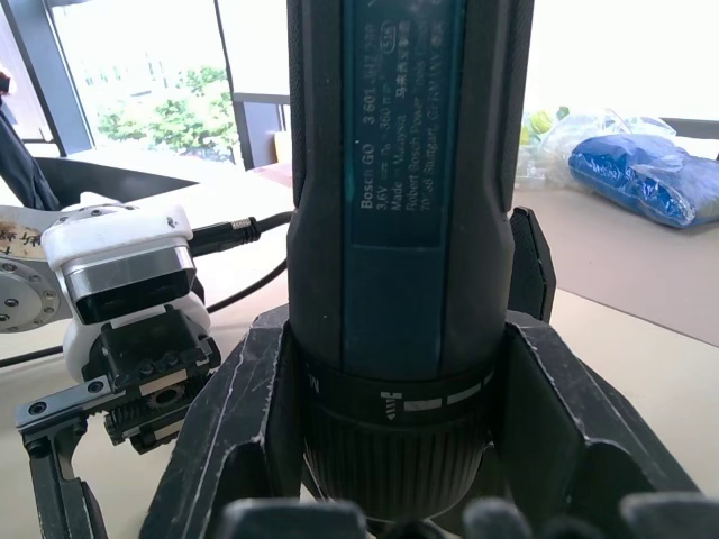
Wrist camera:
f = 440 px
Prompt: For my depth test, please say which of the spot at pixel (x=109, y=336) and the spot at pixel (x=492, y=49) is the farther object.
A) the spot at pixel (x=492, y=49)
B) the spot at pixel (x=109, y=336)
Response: B) the spot at pixel (x=109, y=336)

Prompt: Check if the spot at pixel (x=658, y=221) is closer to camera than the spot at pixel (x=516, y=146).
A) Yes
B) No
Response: B) No

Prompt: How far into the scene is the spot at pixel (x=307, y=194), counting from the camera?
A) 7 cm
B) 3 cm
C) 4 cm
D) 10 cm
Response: A) 7 cm

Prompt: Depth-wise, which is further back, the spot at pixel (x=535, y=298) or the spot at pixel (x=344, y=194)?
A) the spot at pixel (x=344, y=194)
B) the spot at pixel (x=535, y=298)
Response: B) the spot at pixel (x=535, y=298)

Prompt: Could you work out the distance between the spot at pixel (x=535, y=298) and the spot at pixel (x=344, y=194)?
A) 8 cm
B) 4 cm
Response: A) 8 cm

